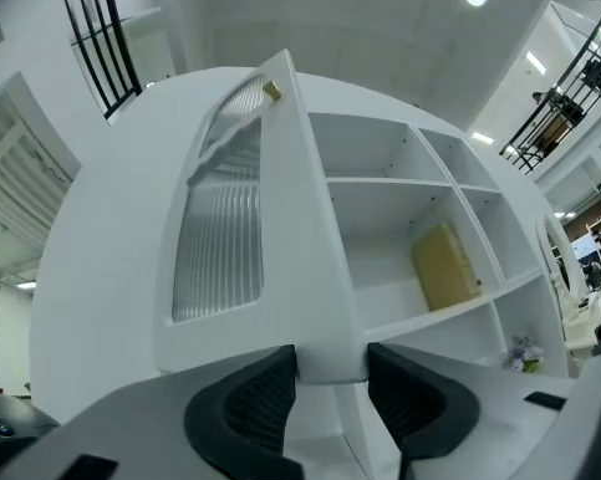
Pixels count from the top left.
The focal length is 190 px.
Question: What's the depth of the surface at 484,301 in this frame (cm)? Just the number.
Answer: 26.7

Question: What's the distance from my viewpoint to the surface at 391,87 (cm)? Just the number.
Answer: 332.0

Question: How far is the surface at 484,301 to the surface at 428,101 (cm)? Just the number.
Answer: 544.3

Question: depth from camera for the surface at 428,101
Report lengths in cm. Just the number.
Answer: 339.6

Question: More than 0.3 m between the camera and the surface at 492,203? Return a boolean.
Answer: True

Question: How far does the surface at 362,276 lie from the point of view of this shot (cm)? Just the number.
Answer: 54.6

